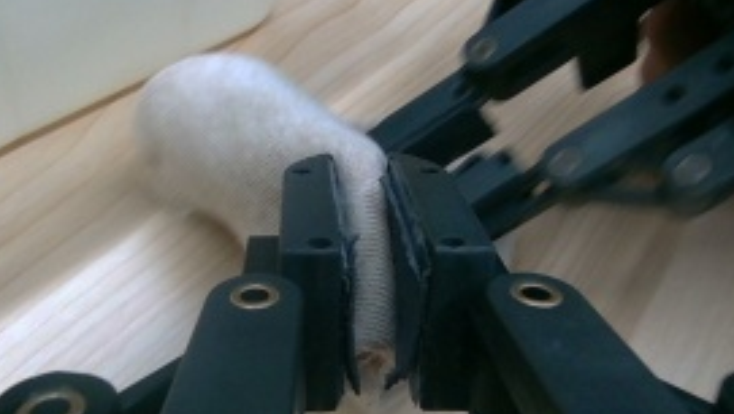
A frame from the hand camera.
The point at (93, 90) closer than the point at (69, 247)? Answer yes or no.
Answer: No.
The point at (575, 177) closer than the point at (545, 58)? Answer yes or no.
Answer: Yes.
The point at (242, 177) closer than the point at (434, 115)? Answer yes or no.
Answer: Yes.
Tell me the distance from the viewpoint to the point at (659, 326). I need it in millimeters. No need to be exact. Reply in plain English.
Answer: Looking through the camera, the point at (659, 326) is about 174 mm away.
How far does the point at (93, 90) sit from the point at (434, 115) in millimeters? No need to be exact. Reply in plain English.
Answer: As the crow flies, the point at (434, 115) to the point at (93, 90) is 97 mm.
